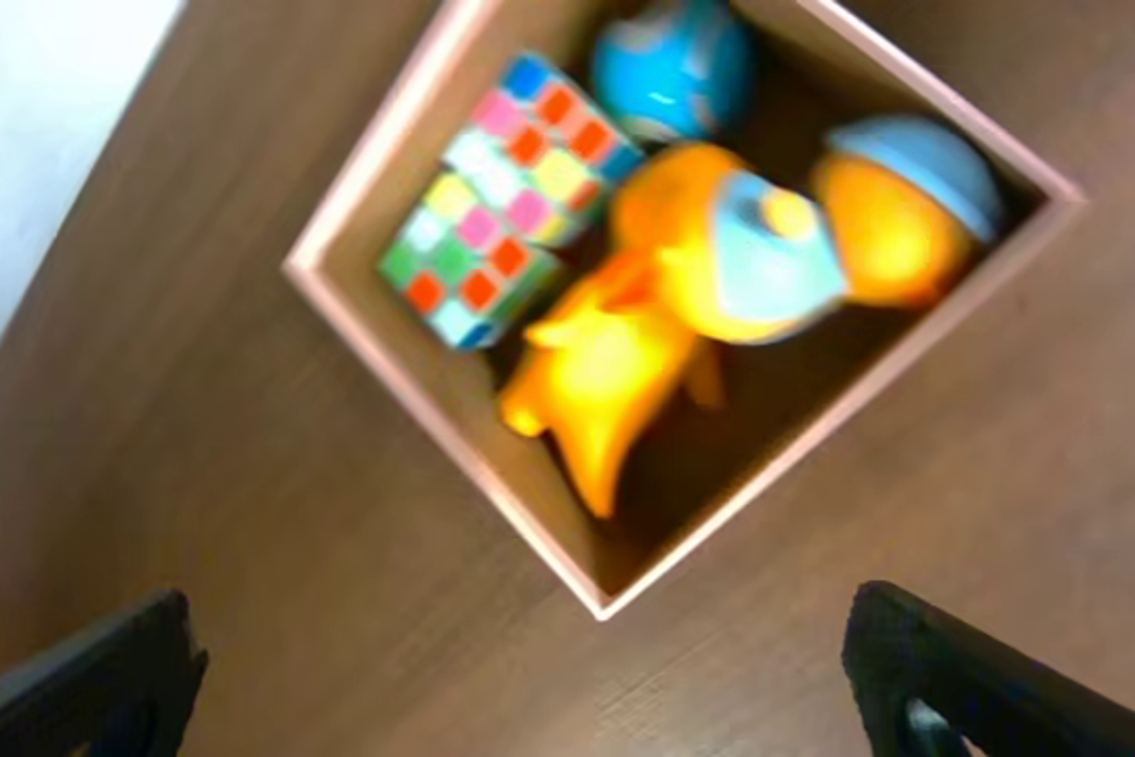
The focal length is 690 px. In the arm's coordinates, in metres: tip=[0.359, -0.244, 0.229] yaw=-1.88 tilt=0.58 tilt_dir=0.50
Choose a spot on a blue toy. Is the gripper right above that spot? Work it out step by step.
Blue toy: pixel (675, 64)
Where the gripper would land: (749, 426)
Gap right in the picture: about -0.023 m
Gap up in the picture: about 0.141 m
Picture right, in the arm's axes = (cos(yaw), sin(yaw)) = (cos(-1.88), sin(-1.88)) = (-0.304, -0.953)
Picture up, in the arm's axes = (-sin(yaw), cos(yaw)) = (0.953, -0.304)
Move = gap right * picture right + gap up * picture up = -0.023 * (-0.304, -0.953) + 0.141 * (0.953, -0.304) = (0.141, -0.021) m
New position = tip + move = (0.359, -0.244) + (0.141, -0.021) = (0.500, -0.265) m
Length of the move = sqrt(0.141^2 + (-0.021)^2) = 0.143 m
Lined up (within 0.02 m)? 0.143 >= 0.02, so no
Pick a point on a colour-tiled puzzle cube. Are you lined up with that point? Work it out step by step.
Colour-tiled puzzle cube: pixel (469, 274)
Where the gripper would land: (749, 426)
Gap right in the picture: about -0.111 m
Gap up in the picture: about 0.066 m
Picture right, in the arm's axes = (cos(yaw), sin(yaw)) = (cos(-1.88), sin(-1.88)) = (-0.304, -0.953)
Picture up, in the arm's axes = (-sin(yaw), cos(yaw)) = (0.953, -0.304)
Move = gap right * picture right + gap up * picture up = -0.111 * (-0.304, -0.953) + 0.066 * (0.953, -0.304) = (0.097, 0.086) m
New position = tip + move = (0.359, -0.244) + (0.097, 0.086) = (0.456, -0.158) m
Length of the move = sqrt(0.097^2 + 0.086^2) = 0.130 m
Lined up (within 0.02 m)? 0.130 >= 0.02, so no
